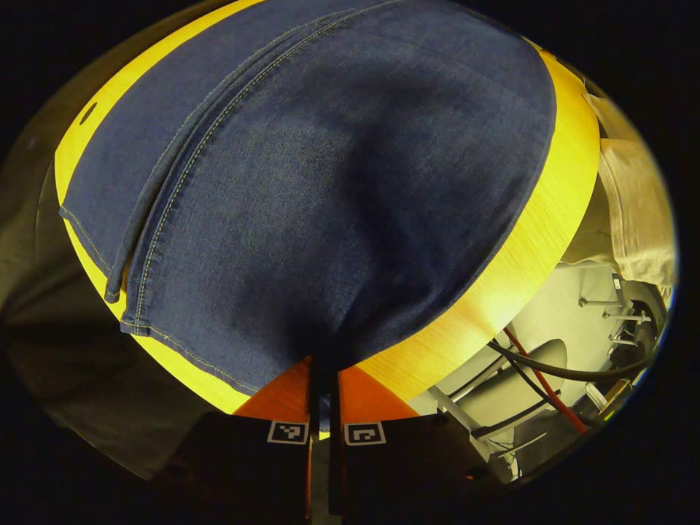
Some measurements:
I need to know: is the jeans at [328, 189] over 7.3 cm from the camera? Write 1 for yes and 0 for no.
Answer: 1
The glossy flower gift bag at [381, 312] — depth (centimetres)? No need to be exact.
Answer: No glossy flower gift bag in view
